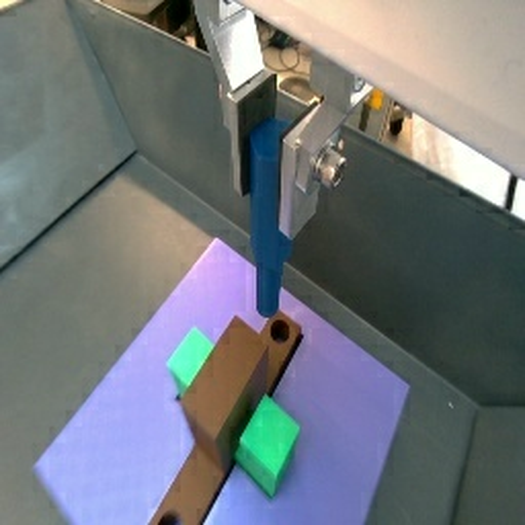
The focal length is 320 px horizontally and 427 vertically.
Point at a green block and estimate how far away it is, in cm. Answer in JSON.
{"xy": [267, 446], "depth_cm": 21.3}
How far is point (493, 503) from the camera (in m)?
0.27
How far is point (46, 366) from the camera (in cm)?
35.3
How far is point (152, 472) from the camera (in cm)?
25.5
